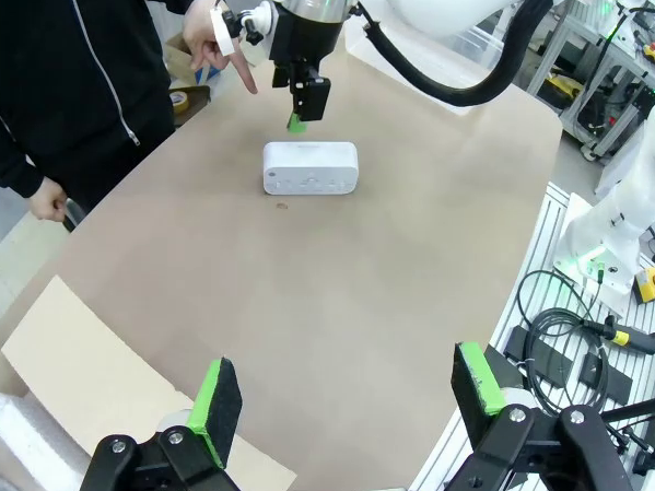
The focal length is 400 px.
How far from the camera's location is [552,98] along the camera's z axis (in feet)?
6.433

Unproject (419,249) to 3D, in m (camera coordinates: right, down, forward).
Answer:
(0.134, 0.006, 0.570)

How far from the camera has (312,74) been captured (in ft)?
1.401

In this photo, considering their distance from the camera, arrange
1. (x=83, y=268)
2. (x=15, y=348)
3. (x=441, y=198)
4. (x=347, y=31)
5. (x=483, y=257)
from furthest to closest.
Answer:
(x=347, y=31)
(x=441, y=198)
(x=483, y=257)
(x=83, y=268)
(x=15, y=348)

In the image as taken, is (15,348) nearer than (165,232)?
Yes

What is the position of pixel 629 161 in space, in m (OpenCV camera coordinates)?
(1.543, -0.430, 1.573)

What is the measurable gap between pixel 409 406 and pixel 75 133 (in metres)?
0.676

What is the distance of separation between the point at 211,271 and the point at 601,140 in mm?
2197

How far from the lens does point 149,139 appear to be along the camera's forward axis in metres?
0.723

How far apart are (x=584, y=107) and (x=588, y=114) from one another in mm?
47

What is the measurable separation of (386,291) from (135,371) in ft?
1.101

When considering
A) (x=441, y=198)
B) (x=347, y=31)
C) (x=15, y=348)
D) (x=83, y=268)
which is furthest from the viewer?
(x=347, y=31)

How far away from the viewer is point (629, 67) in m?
1.283

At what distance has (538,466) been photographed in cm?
8.7

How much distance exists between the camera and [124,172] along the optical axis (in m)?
0.715

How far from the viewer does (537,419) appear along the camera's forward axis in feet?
0.295

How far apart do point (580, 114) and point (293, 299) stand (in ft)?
7.290

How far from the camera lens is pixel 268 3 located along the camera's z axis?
374mm

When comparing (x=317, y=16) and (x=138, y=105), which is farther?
(x=138, y=105)

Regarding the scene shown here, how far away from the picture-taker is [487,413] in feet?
0.318

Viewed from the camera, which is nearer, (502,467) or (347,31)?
(502,467)

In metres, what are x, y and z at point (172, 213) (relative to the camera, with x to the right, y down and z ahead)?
(-0.230, -0.047, 0.556)

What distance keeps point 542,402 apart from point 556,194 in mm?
512
